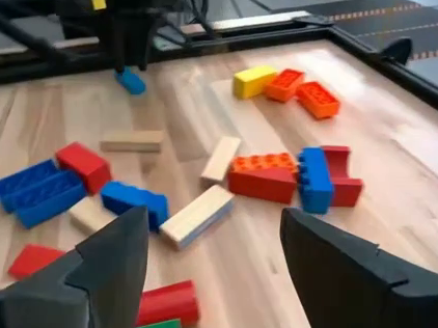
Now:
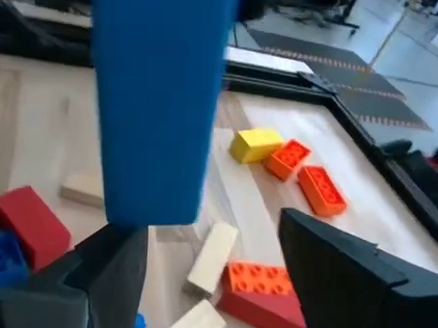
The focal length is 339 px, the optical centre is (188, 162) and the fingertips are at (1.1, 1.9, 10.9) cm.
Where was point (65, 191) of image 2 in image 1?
[104, 145]
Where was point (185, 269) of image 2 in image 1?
[199, 172]
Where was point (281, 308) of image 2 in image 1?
[278, 175]
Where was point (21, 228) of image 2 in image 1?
[76, 165]
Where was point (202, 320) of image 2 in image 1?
[215, 195]
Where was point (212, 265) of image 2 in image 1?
[220, 163]
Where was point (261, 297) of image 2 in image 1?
[259, 171]
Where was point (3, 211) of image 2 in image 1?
[63, 158]
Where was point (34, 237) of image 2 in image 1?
[85, 168]
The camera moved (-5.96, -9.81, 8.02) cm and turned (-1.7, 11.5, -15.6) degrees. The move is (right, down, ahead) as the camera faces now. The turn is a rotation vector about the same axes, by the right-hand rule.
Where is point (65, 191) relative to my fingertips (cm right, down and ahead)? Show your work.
Match in image 1: (104, 145)
Lens distortion: small
Without the rotation = (104, 145) rotated by (1.7, -11.5, 15.6) degrees = (37, 100)
Shift in y = 100 - 191 = -91 px
Pixels from centre = 100 - 162 = -62 px
Depth = (focal length × move down - pixels from centre × move ahead) / shift = (339 × (-9.81) - (-62) × 8.02) / (-91) = (-3325.59 - (-497.24)) / (-91) = -2828.35 / (-91) = 31.1 cm
Right of the camera = (x - centre x) × depth / focal length = (65 - 188) × 31.1 / 339 = -11.3 cm
Down from the camera = (y - centre y) × depth / focal length = (191 - 162) × 31.1 / 339 = 2.7 cm
Offset = (right, down, depth) - fingertips = (-11.3, 2.7, 31.1) - (1.1, 1.9, 10.9) = (-12.4, 0.8, 20.2) cm
Between the fingers? no
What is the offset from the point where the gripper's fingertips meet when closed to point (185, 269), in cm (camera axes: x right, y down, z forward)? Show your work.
Match in image 1: (199, 172)
Lens distortion: small
Without the rotation = (199, 172) rotated by (1.7, -11.5, 15.6) degrees = (129, 155)
Shift in y = 155 - 269 = -114 px
Pixels from centre = 155 - 162 = -7 px
Depth = (focal length × move down - pixels from centre × move ahead) / shift = (339 × (-9.81) - (-7) × 8.02) / (-114) = (-3325.59 - (-56.14)) / (-114) = -3269.45 / (-114) = 28.7 cm
Right of the camera = (x - centre x) × depth / focal length = (185 - 188) × 28.7 / 339 = -0.3 cm
Down from the camera = (y - centre y) × depth / focal length = (269 - 162) × 28.7 / 339 = 9.1 cm
Offset = (right, down, depth) - fingertips = (-0.3, 9.1, 28.7) - (1.1, 1.9, 10.9) = (-1.4, 7.2, 17.8) cm
Between the fingers? no
